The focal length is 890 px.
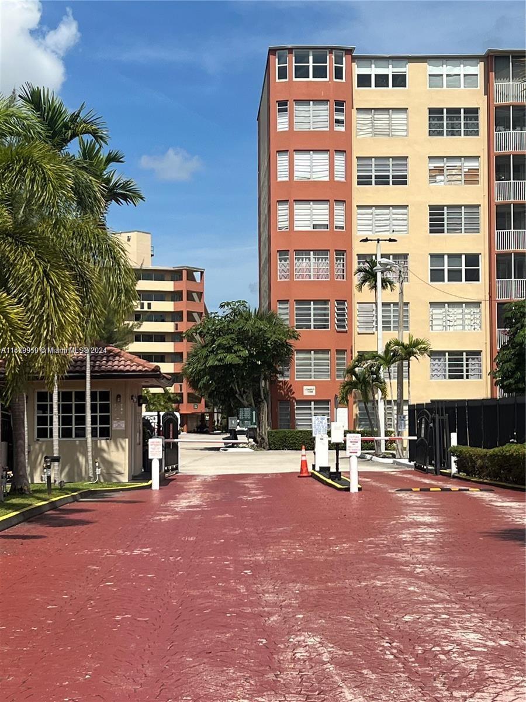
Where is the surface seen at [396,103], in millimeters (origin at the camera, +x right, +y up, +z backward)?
(8778, 16230, -58281)

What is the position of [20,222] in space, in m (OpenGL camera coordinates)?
(-5.06, 2.69, -18.52)

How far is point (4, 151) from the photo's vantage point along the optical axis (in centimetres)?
1772

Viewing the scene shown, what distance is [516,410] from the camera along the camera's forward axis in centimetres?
2528

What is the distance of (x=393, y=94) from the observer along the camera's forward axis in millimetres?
58375

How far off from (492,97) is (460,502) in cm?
4530

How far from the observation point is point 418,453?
32.7m

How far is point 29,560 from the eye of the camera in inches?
450

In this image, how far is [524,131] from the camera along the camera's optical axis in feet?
189

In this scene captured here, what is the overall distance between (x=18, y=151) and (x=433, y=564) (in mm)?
11724

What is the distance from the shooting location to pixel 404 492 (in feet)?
71.1

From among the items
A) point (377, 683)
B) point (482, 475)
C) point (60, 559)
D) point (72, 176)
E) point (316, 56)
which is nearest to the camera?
point (377, 683)

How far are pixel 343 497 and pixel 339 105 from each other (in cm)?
4260

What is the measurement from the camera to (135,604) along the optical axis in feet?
28.0

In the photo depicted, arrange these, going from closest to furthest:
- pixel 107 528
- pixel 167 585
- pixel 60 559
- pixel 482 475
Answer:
1. pixel 167 585
2. pixel 60 559
3. pixel 107 528
4. pixel 482 475

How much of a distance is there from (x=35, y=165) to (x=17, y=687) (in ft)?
43.5

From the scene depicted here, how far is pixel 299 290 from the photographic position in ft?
189

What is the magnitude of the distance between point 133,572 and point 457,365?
164ft

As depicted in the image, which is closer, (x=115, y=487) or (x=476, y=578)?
(x=476, y=578)

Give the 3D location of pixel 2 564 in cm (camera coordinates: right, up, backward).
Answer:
(-326, -266, -1107)

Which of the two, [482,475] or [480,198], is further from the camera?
[480,198]

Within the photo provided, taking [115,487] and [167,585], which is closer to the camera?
[167,585]

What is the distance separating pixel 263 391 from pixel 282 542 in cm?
4565
